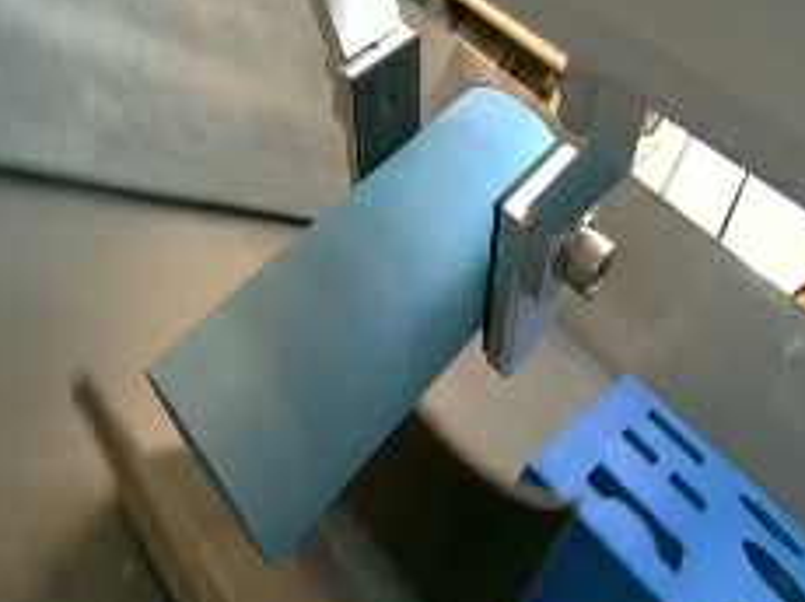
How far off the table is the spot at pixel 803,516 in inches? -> 1.1 inches
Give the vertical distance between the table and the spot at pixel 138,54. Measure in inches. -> 2.1 inches
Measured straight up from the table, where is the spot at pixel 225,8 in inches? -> 3.3 inches
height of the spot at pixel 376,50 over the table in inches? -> 5.4 inches
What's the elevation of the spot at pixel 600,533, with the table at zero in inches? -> 1.9 inches
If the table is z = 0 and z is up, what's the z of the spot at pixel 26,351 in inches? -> 0.0 inches
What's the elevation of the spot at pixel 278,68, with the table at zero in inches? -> 2.7 inches
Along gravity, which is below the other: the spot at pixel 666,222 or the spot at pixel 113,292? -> the spot at pixel 113,292
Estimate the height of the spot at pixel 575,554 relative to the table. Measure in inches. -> 1.4 inches
